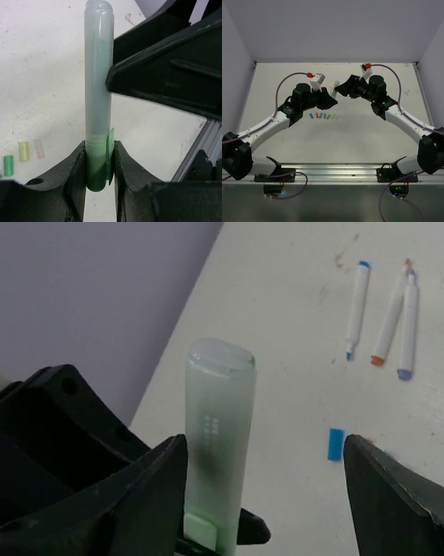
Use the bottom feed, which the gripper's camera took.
distance camera to the blue cap located at (334, 444)	40.8cm
sensor-to-surface at (187, 506) distance	16.5cm
the surface at (256, 446) vs the mint highlighter located at (217, 430) closest	The mint highlighter located at (217, 430)
depth of the surface at (408, 416)	36.3cm
